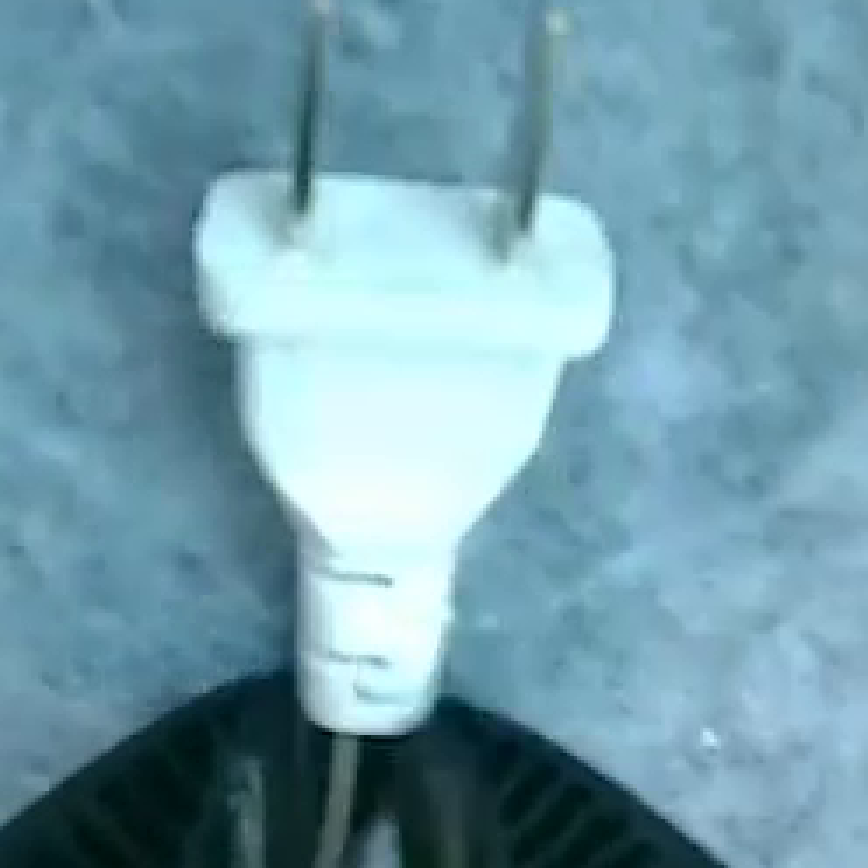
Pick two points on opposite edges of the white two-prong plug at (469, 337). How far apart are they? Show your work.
Physical size ≈ 2.4 cm
Edge pixels: (239, 391), (611, 305)
Apparent size = √((611 − 239)² + (391 − 305)²) = 382 px
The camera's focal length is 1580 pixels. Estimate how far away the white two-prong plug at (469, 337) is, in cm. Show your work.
Distance from the camera = focal length × physical size ÷ apparent size = 1580 × 2.4 ÷ 382 = 9.9 cm
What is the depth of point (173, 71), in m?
0.099
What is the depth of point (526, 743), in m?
0.116
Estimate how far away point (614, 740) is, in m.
0.122
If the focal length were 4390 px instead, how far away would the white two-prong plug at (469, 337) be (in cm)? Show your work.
Distance from the camera = focal length × physical size ÷ apparent size = 4390 × 2.4 ÷ 382 = 27.6 cm
